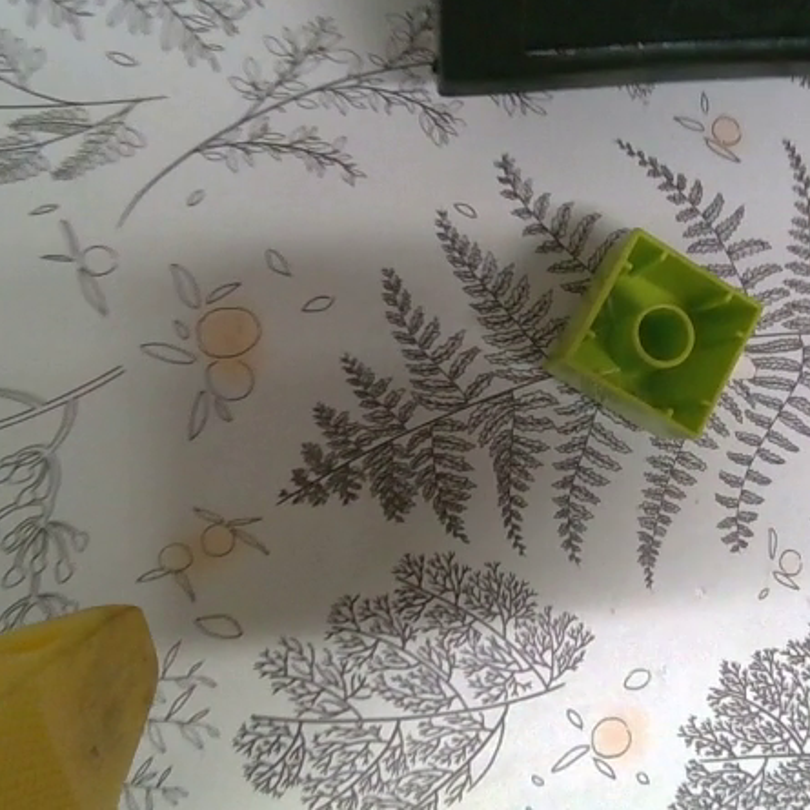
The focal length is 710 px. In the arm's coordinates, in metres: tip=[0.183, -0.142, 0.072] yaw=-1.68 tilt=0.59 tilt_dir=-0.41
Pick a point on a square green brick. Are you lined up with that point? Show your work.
Square green brick: at (652, 335)
Where the gripper would land: (447, 563)
Gap right in the picture ≈ 0.043 m
Gap up in the picture ≈ 0.049 m
Picture right, in the arm's axes = (cos(yaw), sin(yaw)) = (cos(-1.68), sin(-1.68)) = (-0.109, -0.994)
Picture up, in the arm's axes = (-sin(yaw), cos(yaw)) = (0.994, -0.109)
Move = gap right × picture right + gap up × picture up = 0.043 × (-0.109, -0.994) + 0.049 × (0.994, -0.109) = (0.044, -0.048) m
Target = tip + move = (0.183, -0.142) + (0.044, -0.048) = (0.227, -0.190) m
Distance to move = √(0.044² + (-0.048)²) = 0.065 m
Lined up (within 0.02 m)? 0.065 ≥ 0.02, so no
